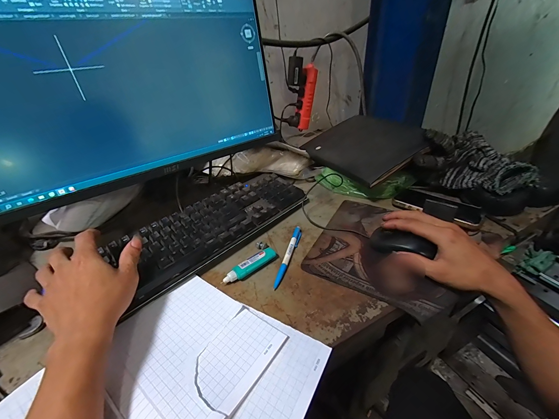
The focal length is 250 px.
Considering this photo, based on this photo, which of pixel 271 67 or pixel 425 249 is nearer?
pixel 425 249

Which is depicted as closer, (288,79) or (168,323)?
(168,323)

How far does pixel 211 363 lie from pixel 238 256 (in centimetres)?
17.2

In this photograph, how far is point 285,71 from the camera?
82.7 centimetres

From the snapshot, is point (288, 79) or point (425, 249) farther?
point (288, 79)

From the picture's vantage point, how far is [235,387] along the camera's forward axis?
252mm

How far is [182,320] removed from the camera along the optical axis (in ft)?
1.052

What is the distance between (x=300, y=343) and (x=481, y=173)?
0.475 m

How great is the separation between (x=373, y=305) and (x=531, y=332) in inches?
7.63

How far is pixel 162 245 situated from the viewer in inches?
15.70

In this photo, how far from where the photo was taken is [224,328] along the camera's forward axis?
1.009 feet

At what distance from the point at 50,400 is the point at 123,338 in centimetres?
9.6

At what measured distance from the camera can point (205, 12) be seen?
1.406ft

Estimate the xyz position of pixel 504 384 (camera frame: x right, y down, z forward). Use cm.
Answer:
(79.8, 62.0, 88.7)

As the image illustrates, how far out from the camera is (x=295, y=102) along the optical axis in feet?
2.933

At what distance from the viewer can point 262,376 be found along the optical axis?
0.265m

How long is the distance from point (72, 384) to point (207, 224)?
0.261 metres

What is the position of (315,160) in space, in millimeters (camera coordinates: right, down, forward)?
(95, -129, 657)

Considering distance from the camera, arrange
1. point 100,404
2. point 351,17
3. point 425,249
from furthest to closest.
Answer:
1. point 351,17
2. point 425,249
3. point 100,404

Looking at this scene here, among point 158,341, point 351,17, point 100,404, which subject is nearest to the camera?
point 100,404

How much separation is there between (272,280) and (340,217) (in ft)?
0.624

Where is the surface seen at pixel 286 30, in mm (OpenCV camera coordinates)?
(22, -595, 833)

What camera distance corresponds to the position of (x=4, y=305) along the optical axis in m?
0.320
